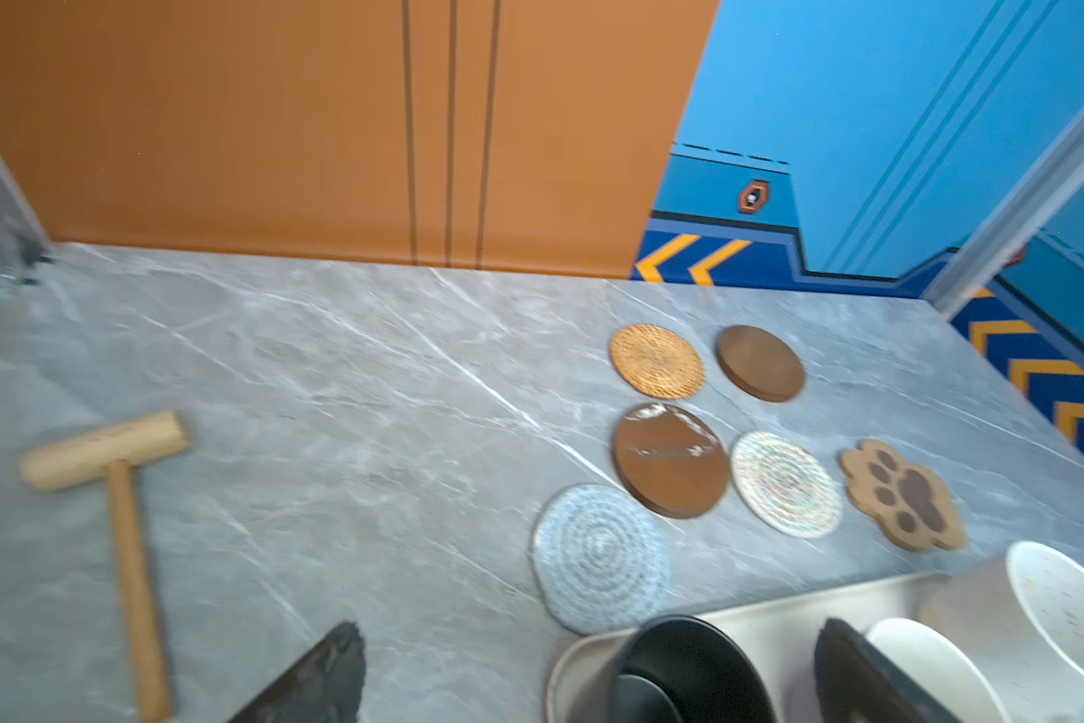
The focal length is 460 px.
- the grey crocheted round est. width: 4 inches
- lens-to-paw coaster at pixel column 896, row 491 distance: 18 inches
- the grey crocheted round z-depth: 14 inches
- distance from the paw coaster at pixel column 896, row 491 to the grey crocheted round at pixel column 601, row 545: 13 inches
